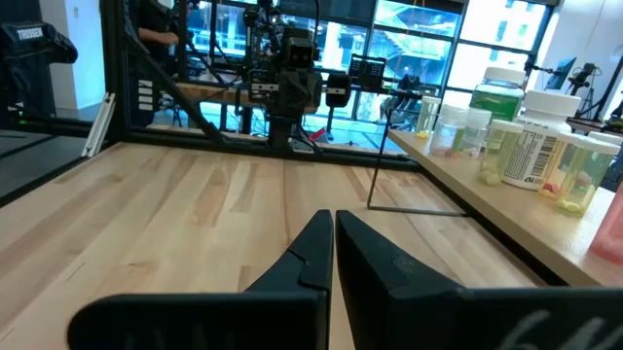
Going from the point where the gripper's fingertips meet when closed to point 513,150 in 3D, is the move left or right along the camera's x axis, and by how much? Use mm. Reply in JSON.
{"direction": "right", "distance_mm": 199}

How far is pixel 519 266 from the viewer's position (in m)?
0.417

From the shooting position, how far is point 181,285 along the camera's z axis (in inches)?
12.10

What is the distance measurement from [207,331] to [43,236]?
419 mm

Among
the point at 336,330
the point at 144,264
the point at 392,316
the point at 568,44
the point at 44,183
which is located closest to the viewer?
the point at 392,316

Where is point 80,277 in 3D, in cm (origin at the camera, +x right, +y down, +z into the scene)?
(-22.0, 10.1, 29.7)

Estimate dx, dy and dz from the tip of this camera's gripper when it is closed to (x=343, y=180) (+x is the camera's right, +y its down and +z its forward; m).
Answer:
(0.054, -0.002, 0.499)

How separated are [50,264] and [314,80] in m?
0.446

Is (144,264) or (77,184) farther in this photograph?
(77,184)

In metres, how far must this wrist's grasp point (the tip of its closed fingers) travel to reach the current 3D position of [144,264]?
0.293

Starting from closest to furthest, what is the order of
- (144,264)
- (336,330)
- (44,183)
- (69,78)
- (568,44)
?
(336,330) < (144,264) < (44,183) < (69,78) < (568,44)

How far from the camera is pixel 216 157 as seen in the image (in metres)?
0.630

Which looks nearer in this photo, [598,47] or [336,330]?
[336,330]

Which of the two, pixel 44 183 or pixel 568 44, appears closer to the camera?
pixel 44 183

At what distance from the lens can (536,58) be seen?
3716 millimetres

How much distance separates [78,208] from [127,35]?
0.407m

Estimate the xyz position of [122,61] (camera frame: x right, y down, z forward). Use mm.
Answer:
(-385, -226, 638)

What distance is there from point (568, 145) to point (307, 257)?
1.096ft

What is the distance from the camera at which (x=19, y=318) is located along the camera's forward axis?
0.252 m

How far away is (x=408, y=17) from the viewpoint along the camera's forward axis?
3.625 m

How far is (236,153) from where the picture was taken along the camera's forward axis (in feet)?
2.193

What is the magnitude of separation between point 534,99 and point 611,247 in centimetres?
17.6

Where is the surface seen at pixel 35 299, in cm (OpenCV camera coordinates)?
(-23.7, 11.1, 26.8)

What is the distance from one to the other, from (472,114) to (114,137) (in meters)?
0.683

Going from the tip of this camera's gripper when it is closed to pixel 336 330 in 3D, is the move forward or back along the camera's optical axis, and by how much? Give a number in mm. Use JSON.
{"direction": "forward", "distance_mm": 177}

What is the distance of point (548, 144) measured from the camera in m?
0.305

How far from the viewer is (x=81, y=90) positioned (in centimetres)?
311.4
